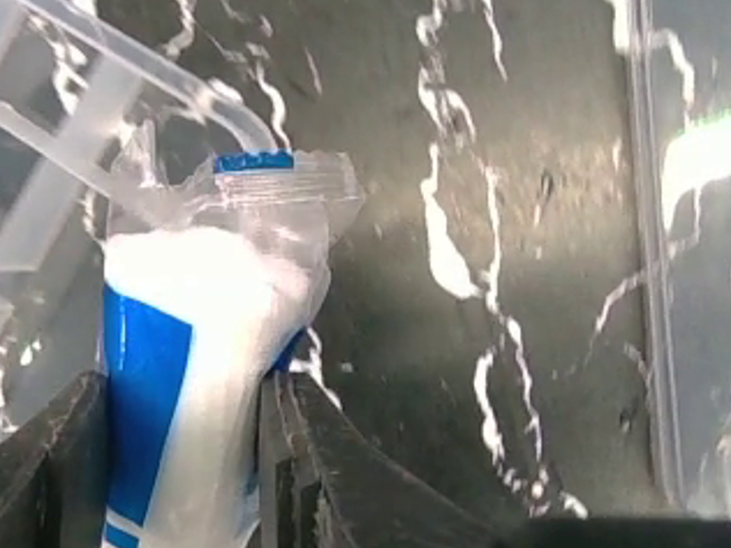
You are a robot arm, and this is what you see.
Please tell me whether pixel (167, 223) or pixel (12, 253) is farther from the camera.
pixel (12, 253)
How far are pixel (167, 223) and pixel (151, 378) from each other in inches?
around 1.0 in
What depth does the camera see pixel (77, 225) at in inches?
around 10.1 in
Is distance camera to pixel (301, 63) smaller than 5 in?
nope
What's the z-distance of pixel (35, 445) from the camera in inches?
around 4.0 in
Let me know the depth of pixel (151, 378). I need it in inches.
around 5.3 in
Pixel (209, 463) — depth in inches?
around 5.4 in
